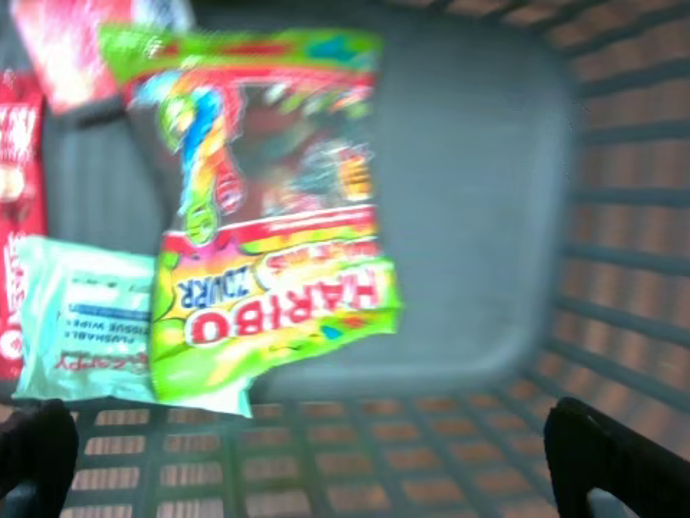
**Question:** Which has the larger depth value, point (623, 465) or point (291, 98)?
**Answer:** Point (291, 98)

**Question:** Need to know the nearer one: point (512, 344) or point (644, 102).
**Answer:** Point (644, 102)

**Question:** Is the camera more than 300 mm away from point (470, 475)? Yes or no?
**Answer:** No

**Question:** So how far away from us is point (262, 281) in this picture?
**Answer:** 229 mm

